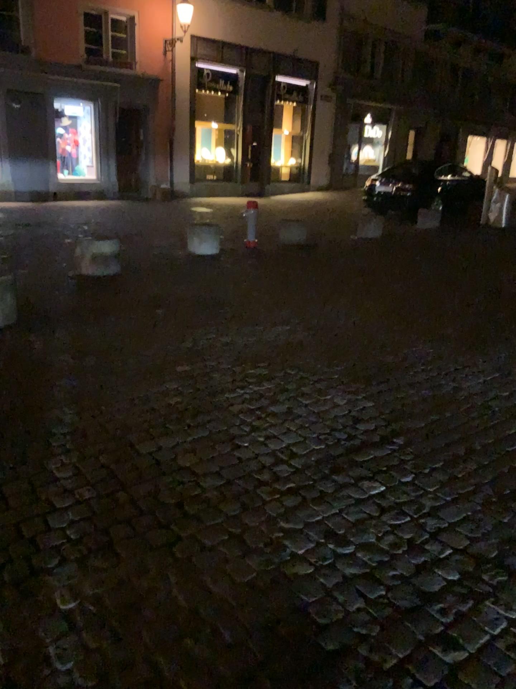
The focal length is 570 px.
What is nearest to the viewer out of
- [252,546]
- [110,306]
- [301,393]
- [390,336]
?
[252,546]

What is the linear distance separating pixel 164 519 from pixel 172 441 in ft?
1.97

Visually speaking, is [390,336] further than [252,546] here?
Yes

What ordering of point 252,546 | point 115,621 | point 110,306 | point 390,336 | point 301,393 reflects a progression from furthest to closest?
1. point 110,306
2. point 390,336
3. point 301,393
4. point 252,546
5. point 115,621

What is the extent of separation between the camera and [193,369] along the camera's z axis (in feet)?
11.9

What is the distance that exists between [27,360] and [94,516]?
1854mm

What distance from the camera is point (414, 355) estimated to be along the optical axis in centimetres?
396

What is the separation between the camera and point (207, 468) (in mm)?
2516

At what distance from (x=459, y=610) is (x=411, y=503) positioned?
0.56m

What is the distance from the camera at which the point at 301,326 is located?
4.57 m

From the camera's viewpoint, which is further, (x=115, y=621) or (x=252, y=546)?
(x=252, y=546)

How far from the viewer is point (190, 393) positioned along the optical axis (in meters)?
3.26

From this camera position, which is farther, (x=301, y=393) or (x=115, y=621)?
(x=301, y=393)

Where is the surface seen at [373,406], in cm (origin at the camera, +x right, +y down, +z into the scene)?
(64, 38, 315)

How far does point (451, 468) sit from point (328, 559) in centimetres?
88

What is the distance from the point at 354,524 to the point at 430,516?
31cm

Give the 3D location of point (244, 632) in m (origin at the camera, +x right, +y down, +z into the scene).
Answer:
(-0.04, 0.86, 1.67)

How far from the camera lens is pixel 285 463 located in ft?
8.46

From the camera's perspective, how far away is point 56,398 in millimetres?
3158

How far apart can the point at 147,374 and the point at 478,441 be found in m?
1.91

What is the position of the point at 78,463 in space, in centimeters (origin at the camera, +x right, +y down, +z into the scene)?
(-79, 55, 253)

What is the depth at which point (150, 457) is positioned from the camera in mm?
2584

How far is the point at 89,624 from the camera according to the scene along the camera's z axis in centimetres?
168
